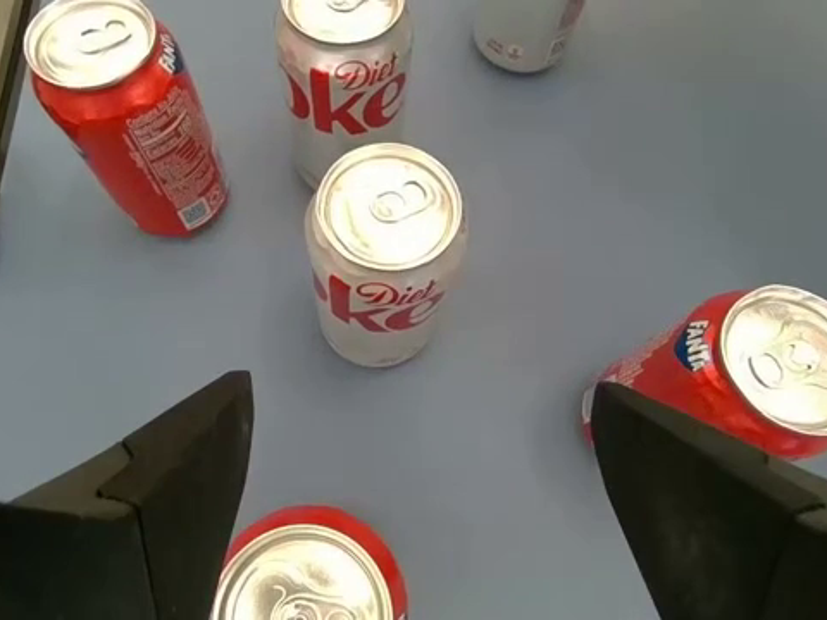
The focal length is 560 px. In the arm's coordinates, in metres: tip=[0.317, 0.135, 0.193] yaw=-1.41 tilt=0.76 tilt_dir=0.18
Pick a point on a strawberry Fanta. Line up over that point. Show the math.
Strawberry Fanta: at (758, 372)
Going straight down, the gripper lands at: (407, 497)
Offset right in the image ≈ 0.118 m
Offset up in the image ≈ 0.030 m
Image right, in the arm's axes = (cos(yaw), sin(yaw)) = (cos(-1.41), sin(-1.41)) = (0.160, -0.987)
Image up, in the arm's axes = (-sin(yaw), cos(yaw)) = (0.987, 0.160)
Move = offset right · image right + offset up · image up = 0.118 · (0.160, -0.987) + 0.030 · (0.987, 0.160) = (0.048, -0.112) m
Target = tip + move = (0.317, 0.135) + (0.048, -0.112) = (0.365, 0.023) m
Length of the move = √(0.048² + (-0.112)²) = 0.122 m
Lined up to begin with (within 0.02 m)? 0.122 ≥ 0.02, so no
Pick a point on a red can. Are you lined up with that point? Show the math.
Red can: at (304, 577)
Going straight down, the gripper lands at: (407, 497)
Offset right in the image ≈ -0.035 m
Offset up in the image ≈ -0.033 m
Image right, in the arm's axes = (cos(yaw), sin(yaw)) = (cos(-1.41), sin(-1.41)) = (0.160, -0.987)
Image up, in the arm's axes = (-sin(yaw), cos(yaw)) = (0.987, 0.160)
Move = offset right · image right + offset up · image up = -0.035 · (0.160, -0.987) + (-0.033) · (0.987, 0.160) = (-0.038, 0.029) m
Target = tip + move = (0.317, 0.135) + (-0.038, 0.029) = (0.279, 0.164) m
Length of the move = √((-0.038)² + 0.029²) = 0.048 m
Lined up (within 0.02 m)? 0.048 ≥ 0.02, so no
